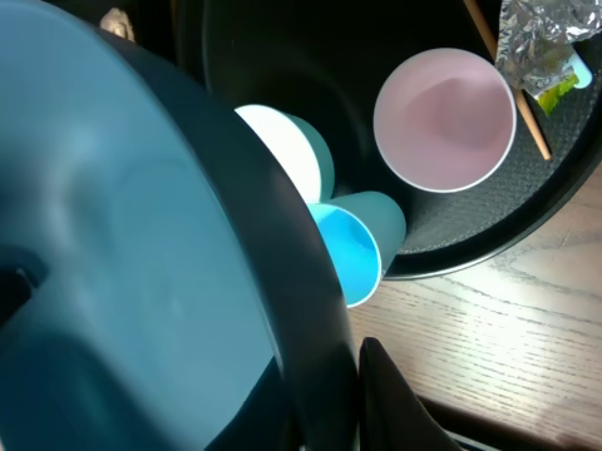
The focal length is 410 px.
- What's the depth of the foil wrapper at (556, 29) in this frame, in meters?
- 0.22 metres
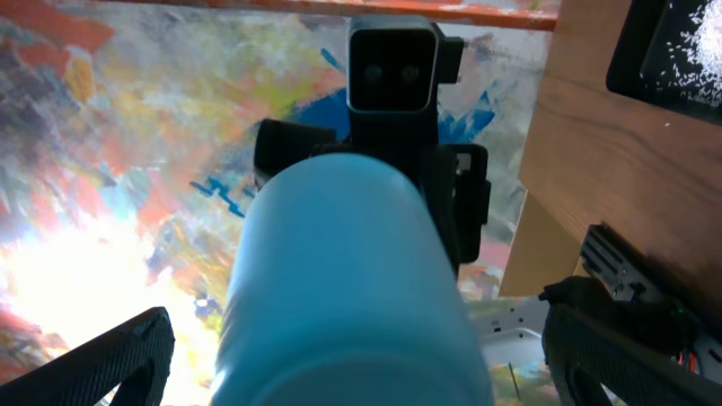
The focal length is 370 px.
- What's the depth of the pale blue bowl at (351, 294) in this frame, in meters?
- 0.07 metres
